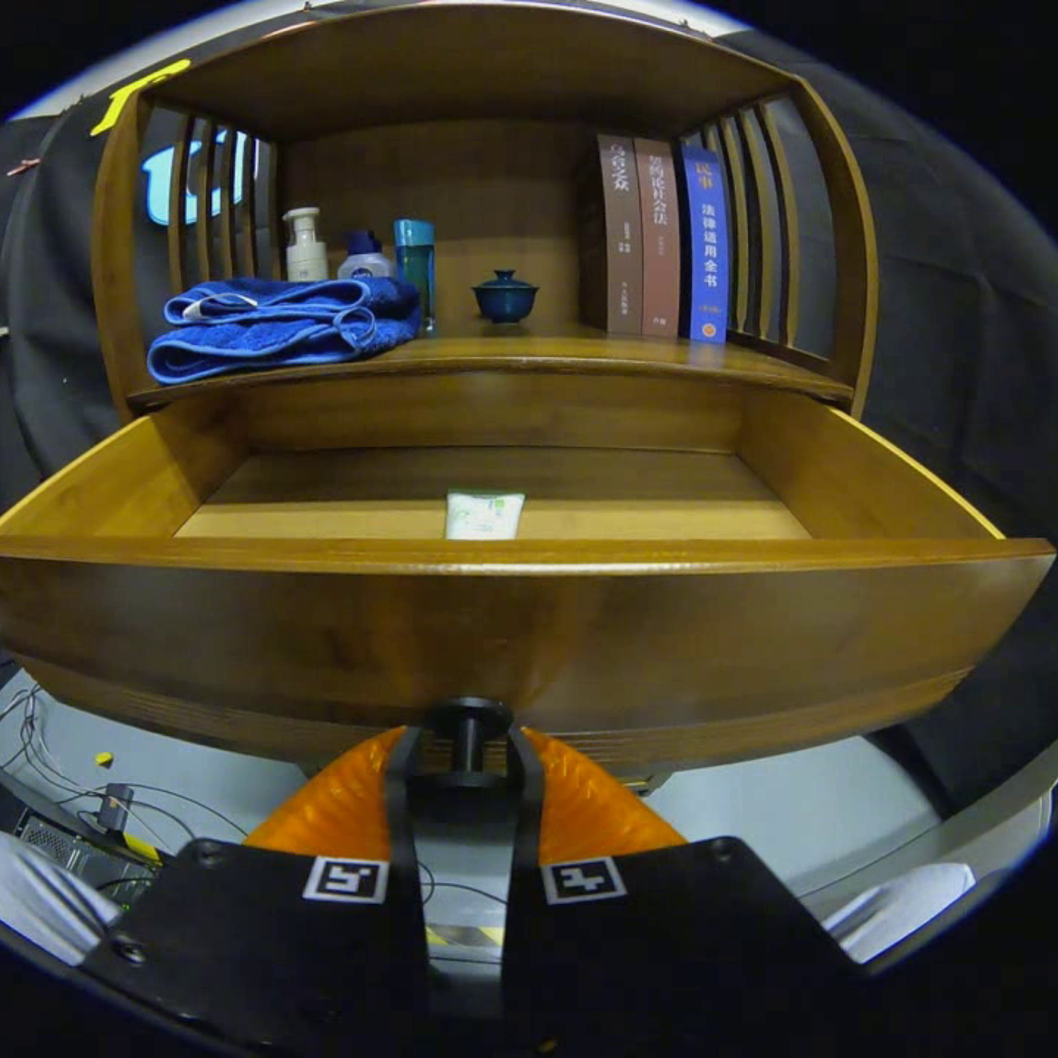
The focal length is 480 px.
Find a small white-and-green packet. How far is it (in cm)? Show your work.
Position in the image: (484, 515)
Edges: (445, 515), (520, 515)
Span in the image = 520 − 445 = 75 px
True span ≈ 4.7 cm
Distance = focal length × true span / span in the image = 480 × 4.7 / 75 = 30.1 cm
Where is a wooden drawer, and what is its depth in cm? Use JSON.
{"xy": [490, 617], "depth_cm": 12.3}
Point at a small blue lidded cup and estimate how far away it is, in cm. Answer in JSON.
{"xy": [504, 297], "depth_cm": 43.0}
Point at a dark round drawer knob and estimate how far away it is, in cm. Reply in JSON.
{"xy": [468, 723], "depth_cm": 13.7}
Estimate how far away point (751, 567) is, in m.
0.112
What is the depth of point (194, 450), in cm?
33.7
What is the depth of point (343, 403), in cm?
39.6
